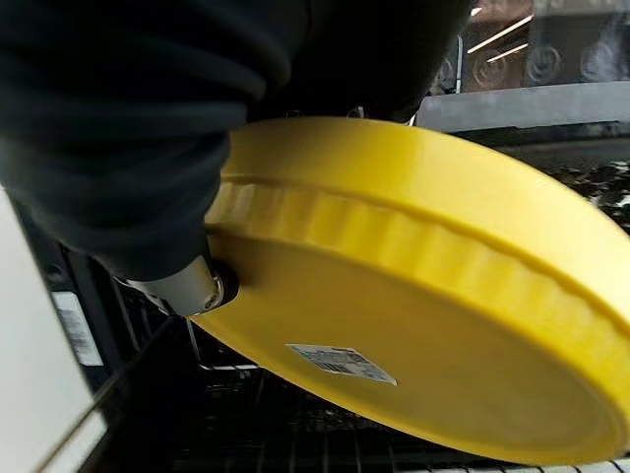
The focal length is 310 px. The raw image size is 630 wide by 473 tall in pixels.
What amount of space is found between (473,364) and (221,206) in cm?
9.5

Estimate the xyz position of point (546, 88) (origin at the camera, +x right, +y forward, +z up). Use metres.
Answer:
(0.146, 0.183, 0.097)

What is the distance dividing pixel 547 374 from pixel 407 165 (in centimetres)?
7.4

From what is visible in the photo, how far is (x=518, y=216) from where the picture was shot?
66 millimetres

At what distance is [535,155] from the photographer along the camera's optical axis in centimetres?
19.4

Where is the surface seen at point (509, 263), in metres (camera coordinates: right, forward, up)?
(0.043, 0.064, -0.003)

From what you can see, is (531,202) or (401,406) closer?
(531,202)

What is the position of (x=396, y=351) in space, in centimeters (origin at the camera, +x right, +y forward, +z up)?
(3.7, 12.0, -3.8)

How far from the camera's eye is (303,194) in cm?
7.5

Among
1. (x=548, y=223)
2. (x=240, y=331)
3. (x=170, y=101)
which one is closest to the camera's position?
(x=170, y=101)

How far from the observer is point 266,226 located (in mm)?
78

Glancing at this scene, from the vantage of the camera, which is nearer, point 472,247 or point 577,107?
point 472,247

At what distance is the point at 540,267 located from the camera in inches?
2.50

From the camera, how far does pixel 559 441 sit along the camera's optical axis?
0.132 m

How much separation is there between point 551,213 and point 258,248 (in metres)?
0.070

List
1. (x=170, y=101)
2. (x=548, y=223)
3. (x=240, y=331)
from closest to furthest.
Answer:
(x=170, y=101) < (x=548, y=223) < (x=240, y=331)

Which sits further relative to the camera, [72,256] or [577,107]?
[72,256]

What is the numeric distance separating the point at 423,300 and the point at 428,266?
0.015 meters

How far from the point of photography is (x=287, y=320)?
135 millimetres

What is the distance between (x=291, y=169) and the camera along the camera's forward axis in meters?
0.078

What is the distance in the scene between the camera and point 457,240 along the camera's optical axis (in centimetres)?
6.5

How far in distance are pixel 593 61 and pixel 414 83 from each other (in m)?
0.180

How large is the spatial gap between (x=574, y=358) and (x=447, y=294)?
1.23 inches
